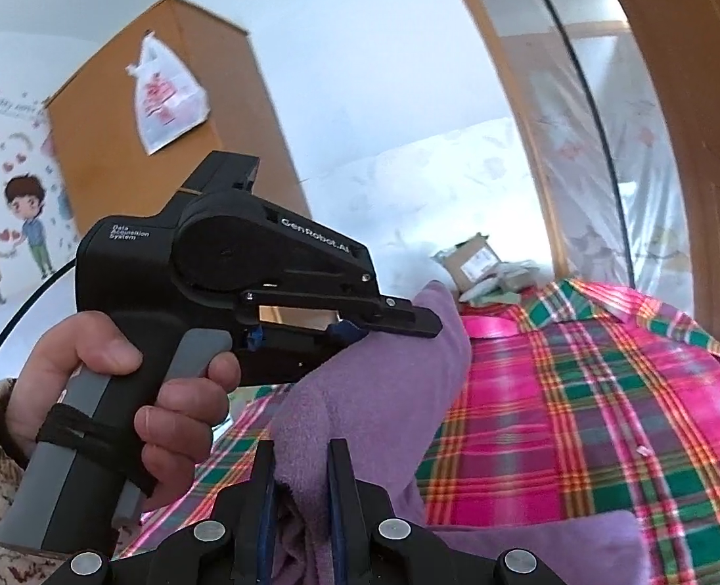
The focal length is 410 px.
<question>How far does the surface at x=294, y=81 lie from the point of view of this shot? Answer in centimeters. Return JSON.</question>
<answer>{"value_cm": 162.9}</answer>
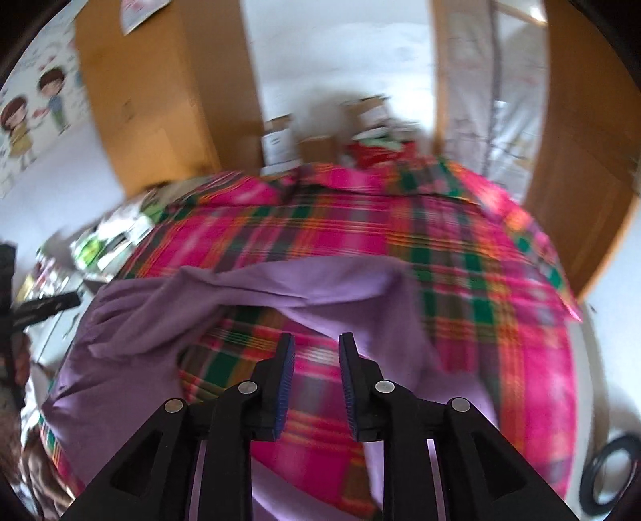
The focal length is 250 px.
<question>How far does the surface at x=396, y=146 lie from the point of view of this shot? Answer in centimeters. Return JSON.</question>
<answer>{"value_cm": 94.2}</answer>
